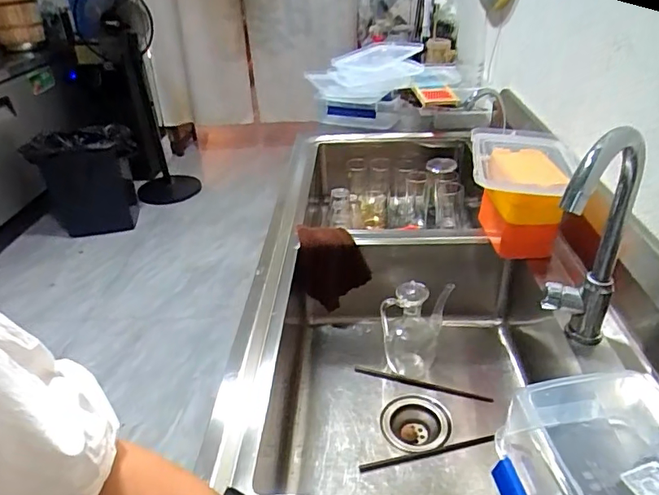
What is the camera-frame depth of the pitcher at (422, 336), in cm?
88.3
